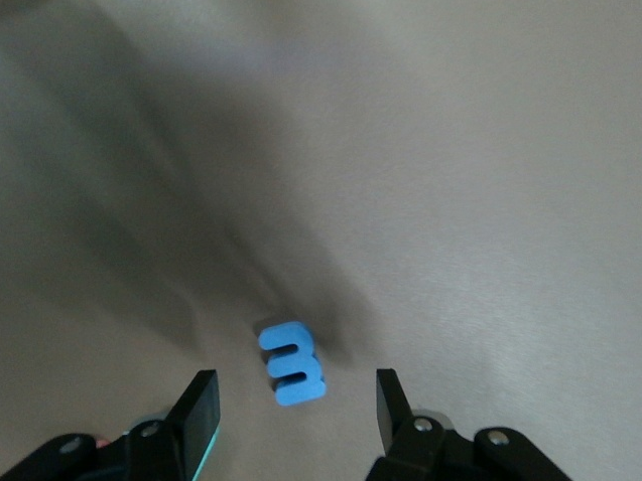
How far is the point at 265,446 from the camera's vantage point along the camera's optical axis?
0.191m

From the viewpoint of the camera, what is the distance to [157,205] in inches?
7.31

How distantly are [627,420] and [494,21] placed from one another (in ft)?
0.664

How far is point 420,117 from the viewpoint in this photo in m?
0.182

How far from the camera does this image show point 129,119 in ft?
0.603

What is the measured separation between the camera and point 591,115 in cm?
18.1

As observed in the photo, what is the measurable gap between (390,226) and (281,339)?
0.074 m

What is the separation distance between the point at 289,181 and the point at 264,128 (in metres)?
0.028

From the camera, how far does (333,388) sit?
7.46 inches

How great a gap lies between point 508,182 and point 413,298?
71 mm

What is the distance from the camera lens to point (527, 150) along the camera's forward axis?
0.183 m

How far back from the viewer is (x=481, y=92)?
0.182 metres

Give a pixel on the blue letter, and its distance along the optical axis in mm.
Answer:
(293, 363), 182 mm

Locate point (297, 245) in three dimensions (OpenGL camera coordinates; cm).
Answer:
(-1.1, -0.2, -18.6)

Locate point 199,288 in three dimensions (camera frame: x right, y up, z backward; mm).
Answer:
(-59, -23, -188)
